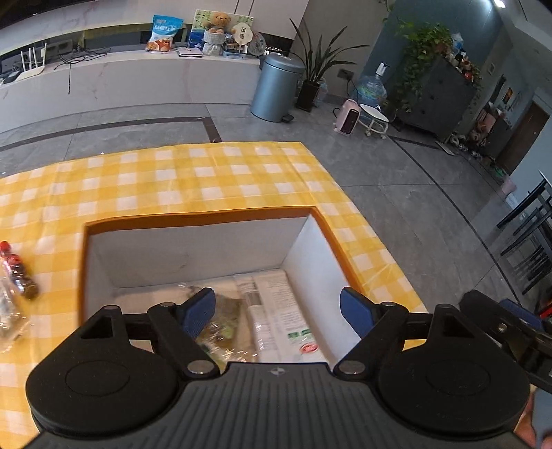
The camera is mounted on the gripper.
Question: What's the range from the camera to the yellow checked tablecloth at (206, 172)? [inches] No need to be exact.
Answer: ~16in

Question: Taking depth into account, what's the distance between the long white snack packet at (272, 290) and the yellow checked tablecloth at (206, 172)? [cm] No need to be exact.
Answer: ~23cm

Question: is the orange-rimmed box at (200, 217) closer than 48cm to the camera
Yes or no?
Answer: Yes

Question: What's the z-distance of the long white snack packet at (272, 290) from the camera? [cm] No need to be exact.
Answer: ~29cm

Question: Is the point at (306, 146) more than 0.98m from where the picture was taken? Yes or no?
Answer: Yes

